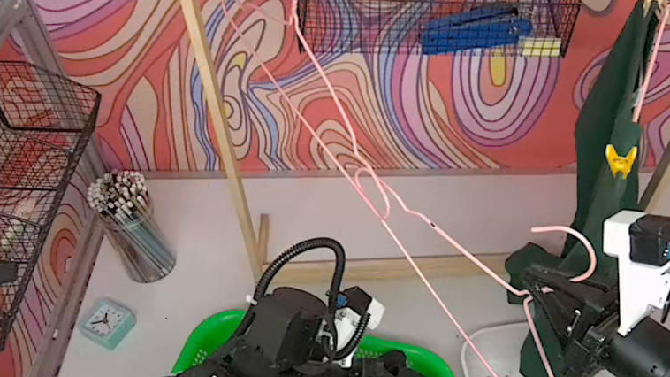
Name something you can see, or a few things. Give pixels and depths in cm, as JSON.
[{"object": "blue item in basket", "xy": [460, 33], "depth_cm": 83.6}, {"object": "clear pencil cup", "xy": [125, 203], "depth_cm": 94.2}]
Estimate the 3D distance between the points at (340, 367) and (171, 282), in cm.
50.0
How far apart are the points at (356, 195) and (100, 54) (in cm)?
61.0
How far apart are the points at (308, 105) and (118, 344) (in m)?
0.507
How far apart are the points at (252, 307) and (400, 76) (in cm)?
62.2
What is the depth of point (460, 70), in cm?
111.0
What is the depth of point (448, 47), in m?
0.859
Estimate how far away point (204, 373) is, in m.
0.588
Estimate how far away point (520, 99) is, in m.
1.153
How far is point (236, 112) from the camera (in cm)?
116.9
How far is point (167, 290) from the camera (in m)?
1.079
